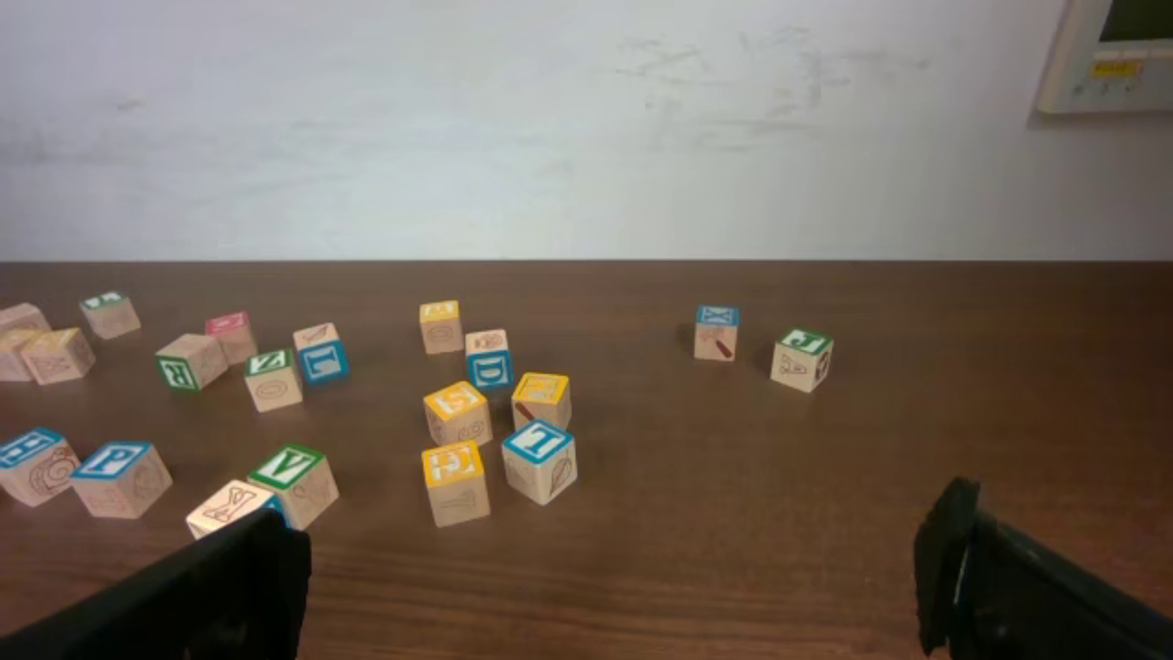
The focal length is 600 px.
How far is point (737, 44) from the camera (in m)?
0.519
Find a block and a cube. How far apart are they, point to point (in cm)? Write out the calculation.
Block: at (453, 468), depth ~ 31.5 cm
Cube: at (120, 477), depth ~ 32.3 cm
Gap in the image plane ~ 18.5 cm
Depth gap = 32.3 - 31.5 = 0.8 cm
Distance = sqrt(gap in the image plane**2 + depth gap**2) = sqrt(18.5**2 + 0.8**2) = 18.5 cm
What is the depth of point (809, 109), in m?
0.539
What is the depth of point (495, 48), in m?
0.540
